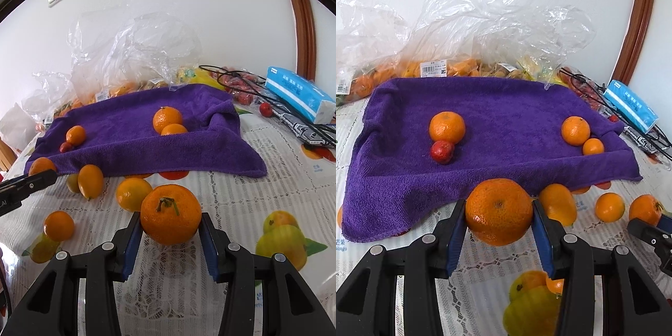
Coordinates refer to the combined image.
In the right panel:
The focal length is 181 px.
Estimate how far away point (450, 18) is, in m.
0.170
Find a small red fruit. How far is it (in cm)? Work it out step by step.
Location: (442, 151)
Edges: (437, 162), (446, 141)
Size in pixels = √((446 - 437)² + (162 - 141)²) = 23 px
Real size ≈ 2.3 cm
Depth = focal length · real size / size in pixels = 181 · 2.3 / 23 = 18.1 cm
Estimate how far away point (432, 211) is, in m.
0.146
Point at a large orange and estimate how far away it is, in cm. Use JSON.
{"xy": [499, 211], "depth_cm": 9.7}
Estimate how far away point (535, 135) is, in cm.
24.9
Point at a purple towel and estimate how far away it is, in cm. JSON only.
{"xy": [490, 118], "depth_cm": 25.7}
